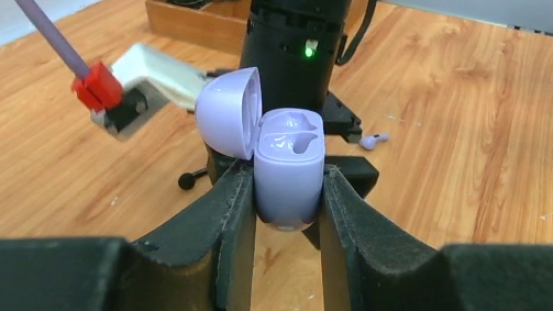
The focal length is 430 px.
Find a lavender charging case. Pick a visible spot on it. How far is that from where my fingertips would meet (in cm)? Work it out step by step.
Where the fingertips would meet: at (288, 169), depth ≈ 14.9 cm
Lavender charging case: at (285, 139), depth ≈ 12.6 cm
Forward = object depth - fingertip depth = 12.6 - 14.9 = -2.3 cm
Right of the fingertips ≈ -0.1 cm
Down from the fingertips ≈ -1.2 cm
Total distance = sqrt(forward^2 + right^2 + down^2) = sqrt((-2.3)^2 + (-0.1)^2 + (-1.2)^2) = 2.6 cm
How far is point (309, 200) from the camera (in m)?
0.12
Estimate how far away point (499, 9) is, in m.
0.72
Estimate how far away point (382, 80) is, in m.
0.53
